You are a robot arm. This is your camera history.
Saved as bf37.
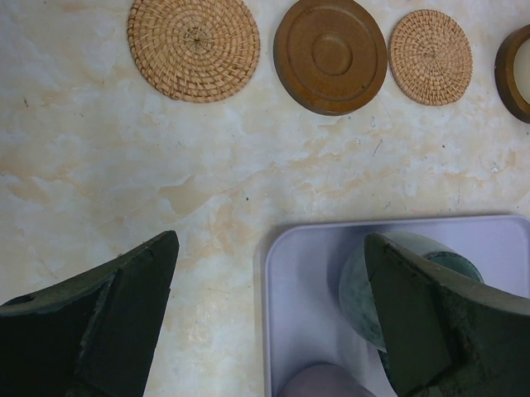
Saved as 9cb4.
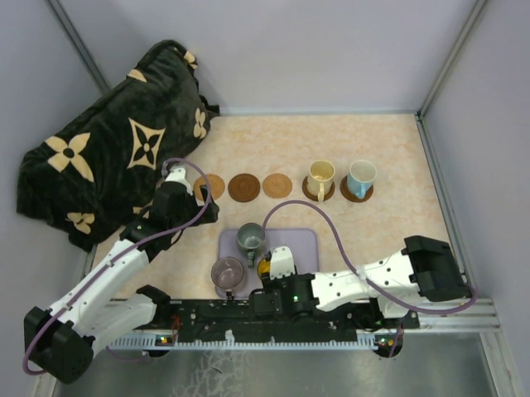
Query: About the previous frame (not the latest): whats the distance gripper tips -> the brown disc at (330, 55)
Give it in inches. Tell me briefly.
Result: 8.4 inches from the fingertips.
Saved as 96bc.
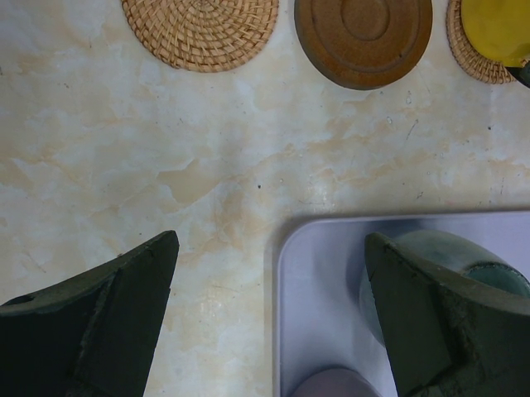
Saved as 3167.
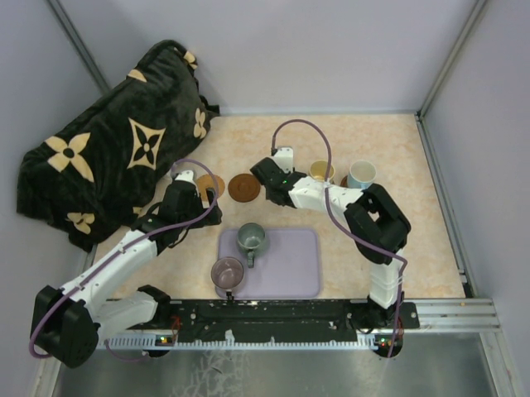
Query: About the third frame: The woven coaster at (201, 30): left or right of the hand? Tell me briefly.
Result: Easy: left.
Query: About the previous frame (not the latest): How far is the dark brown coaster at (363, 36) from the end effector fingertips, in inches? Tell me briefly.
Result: approx 7.2 inches
